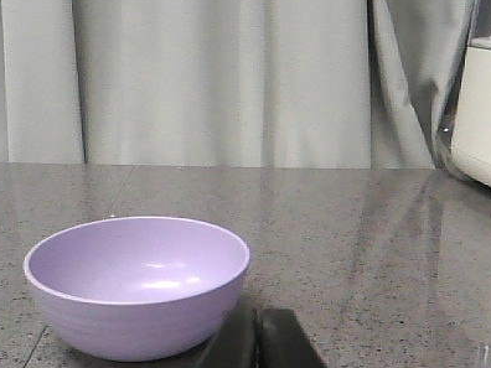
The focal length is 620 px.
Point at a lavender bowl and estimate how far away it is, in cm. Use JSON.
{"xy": [134, 288], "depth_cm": 42.8}
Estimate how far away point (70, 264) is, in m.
0.408
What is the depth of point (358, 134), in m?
0.828
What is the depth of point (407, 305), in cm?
45.8
